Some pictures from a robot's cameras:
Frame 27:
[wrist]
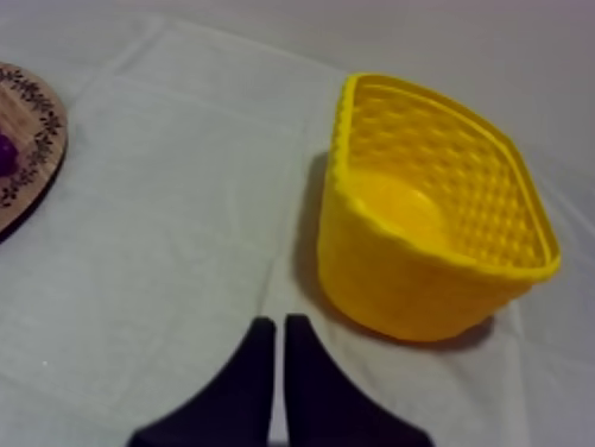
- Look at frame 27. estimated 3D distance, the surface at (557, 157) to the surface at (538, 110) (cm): 9.4
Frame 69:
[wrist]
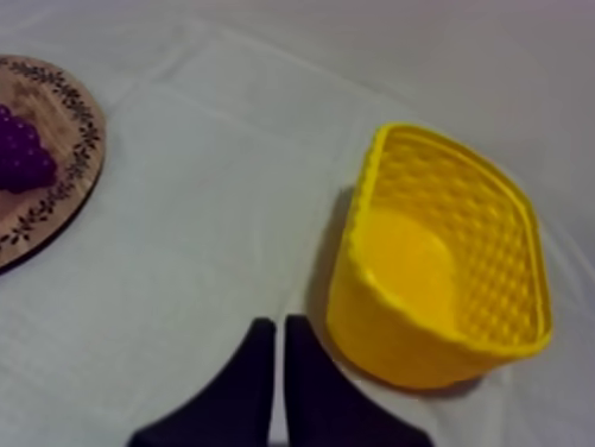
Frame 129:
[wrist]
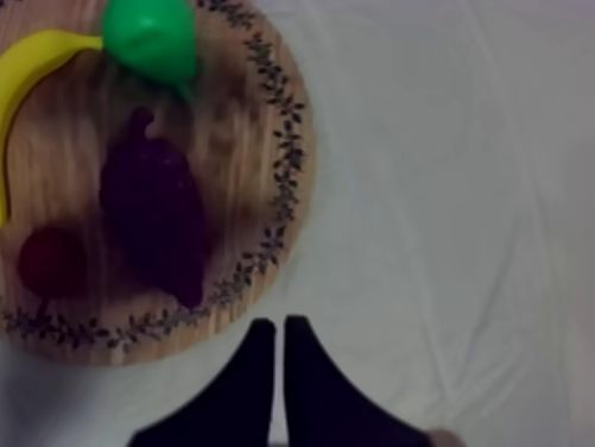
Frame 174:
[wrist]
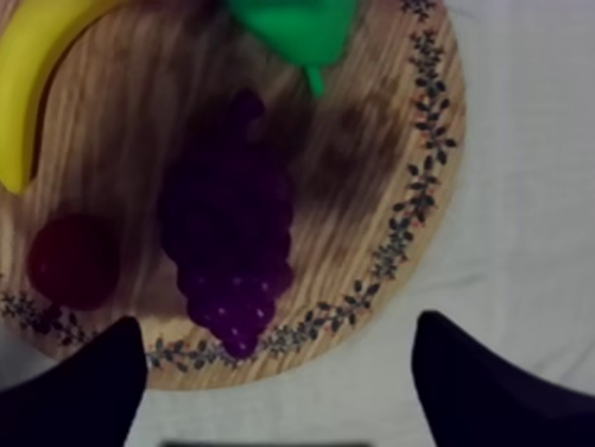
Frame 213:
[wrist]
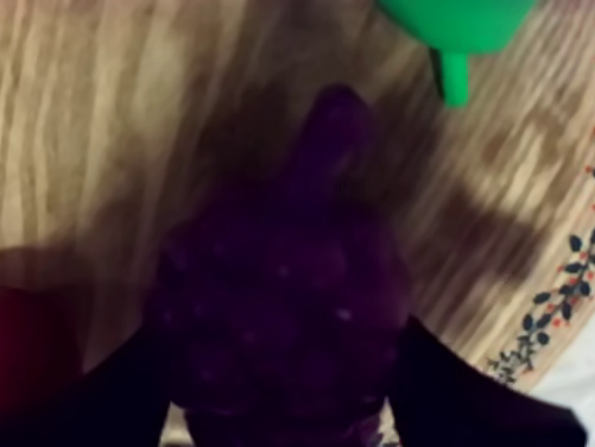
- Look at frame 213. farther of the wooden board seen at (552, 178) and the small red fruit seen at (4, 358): wooden board
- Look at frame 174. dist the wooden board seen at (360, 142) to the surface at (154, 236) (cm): 11.9
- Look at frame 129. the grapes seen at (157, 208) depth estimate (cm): 26.6
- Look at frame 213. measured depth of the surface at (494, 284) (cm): 14.1
